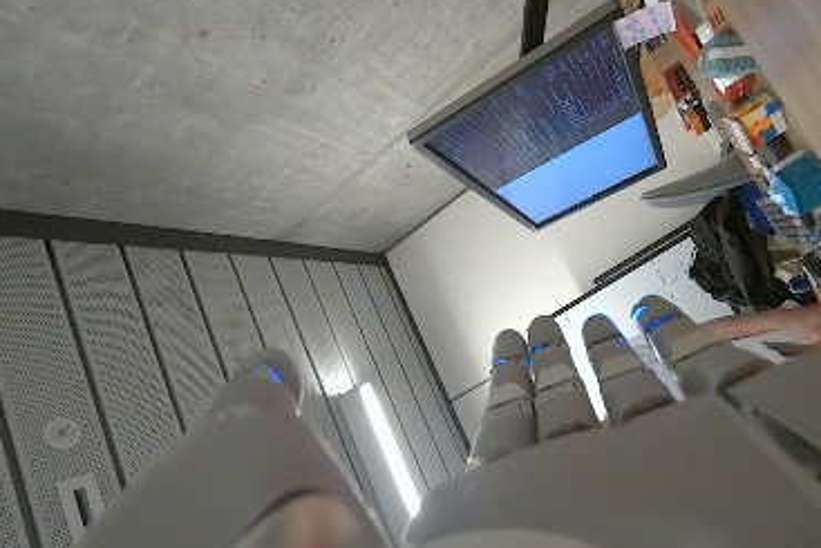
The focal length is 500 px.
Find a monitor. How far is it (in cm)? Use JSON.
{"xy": [544, 137], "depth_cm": 94.2}
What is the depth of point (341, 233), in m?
2.467
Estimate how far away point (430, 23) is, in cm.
152.8
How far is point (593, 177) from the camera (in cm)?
114.8
